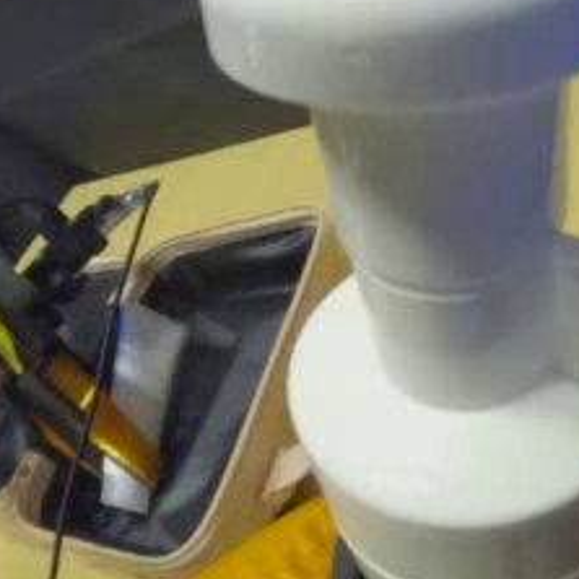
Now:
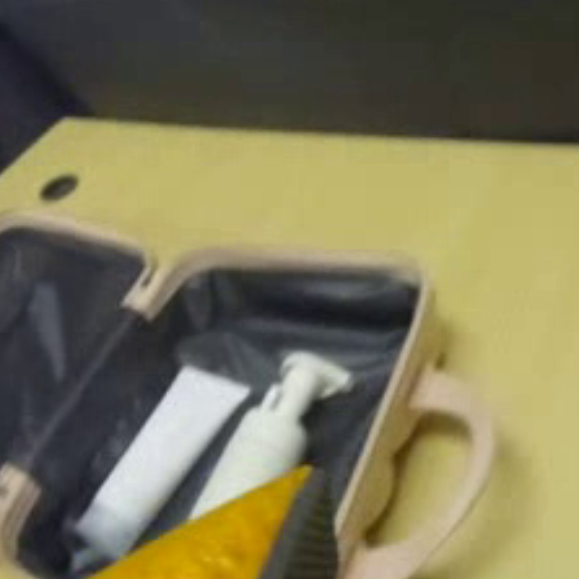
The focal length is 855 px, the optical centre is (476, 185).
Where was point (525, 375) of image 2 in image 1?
hidden
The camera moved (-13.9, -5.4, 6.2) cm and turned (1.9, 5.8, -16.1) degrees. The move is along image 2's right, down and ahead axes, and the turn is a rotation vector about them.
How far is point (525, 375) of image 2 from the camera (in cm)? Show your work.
Match in image 1: hidden, so can't triangulate
Estimated depth ≈ 57.2 cm
